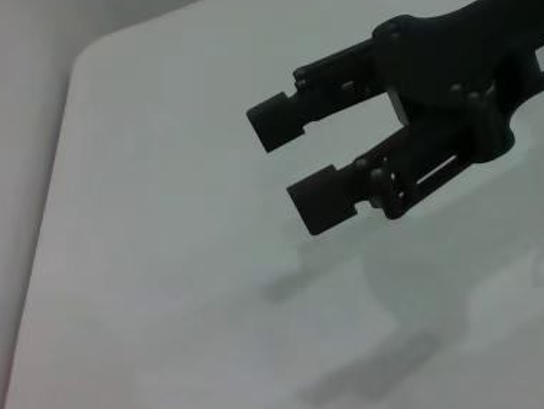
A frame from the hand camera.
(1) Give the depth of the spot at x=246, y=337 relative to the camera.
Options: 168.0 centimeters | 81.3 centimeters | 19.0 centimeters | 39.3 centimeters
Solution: 39.3 centimeters
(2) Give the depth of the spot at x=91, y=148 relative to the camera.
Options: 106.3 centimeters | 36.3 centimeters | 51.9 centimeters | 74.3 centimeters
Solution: 51.9 centimeters
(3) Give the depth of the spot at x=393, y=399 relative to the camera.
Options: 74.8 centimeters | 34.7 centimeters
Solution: 34.7 centimeters
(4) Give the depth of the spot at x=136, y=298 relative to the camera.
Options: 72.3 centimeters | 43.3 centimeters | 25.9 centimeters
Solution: 43.3 centimeters
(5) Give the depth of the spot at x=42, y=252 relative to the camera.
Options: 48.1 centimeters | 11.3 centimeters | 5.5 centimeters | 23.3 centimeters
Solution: 48.1 centimeters
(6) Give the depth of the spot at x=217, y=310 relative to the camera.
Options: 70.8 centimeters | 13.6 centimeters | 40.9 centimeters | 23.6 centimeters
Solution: 40.9 centimeters
